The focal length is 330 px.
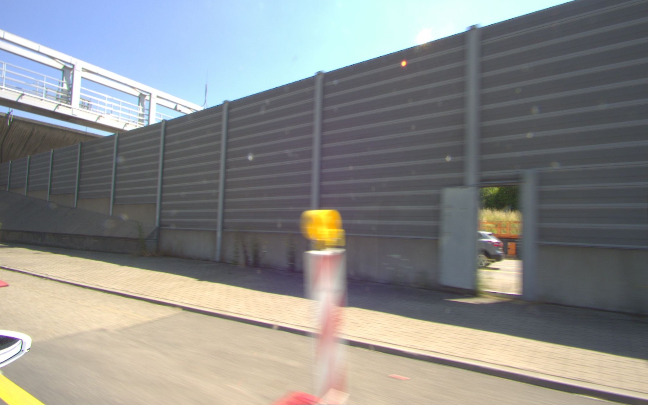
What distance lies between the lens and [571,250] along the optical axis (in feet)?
19.0

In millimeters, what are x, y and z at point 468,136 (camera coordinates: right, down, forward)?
(2985, -1434, 6840)

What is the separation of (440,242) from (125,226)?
43.9 feet

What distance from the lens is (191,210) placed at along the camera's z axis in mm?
12422

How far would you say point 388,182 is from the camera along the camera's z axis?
25.8 feet

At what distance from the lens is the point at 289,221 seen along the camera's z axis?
9605 mm

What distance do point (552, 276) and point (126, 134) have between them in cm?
1728

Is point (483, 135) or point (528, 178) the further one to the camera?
point (483, 135)

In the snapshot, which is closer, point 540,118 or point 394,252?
point 540,118

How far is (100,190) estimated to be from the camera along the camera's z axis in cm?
1676

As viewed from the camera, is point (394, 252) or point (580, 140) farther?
point (394, 252)

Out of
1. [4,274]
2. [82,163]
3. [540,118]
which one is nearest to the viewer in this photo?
[540,118]

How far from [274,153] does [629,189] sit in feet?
26.7

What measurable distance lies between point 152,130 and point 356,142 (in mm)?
10333

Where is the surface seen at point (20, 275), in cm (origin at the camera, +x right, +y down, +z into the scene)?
(-776, 165, 845)

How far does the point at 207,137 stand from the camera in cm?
1212

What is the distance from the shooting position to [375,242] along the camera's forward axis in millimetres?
7906

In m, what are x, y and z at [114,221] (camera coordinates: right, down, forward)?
(-9.59, 0.58, 15.12)

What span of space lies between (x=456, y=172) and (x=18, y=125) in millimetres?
35485

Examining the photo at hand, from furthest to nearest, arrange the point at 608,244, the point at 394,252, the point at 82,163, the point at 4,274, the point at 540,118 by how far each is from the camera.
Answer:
the point at 82,163, the point at 4,274, the point at 394,252, the point at 540,118, the point at 608,244

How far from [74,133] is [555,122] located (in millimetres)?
37128

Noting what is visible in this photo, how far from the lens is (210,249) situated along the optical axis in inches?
451

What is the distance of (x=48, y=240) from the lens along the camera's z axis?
16.3 meters
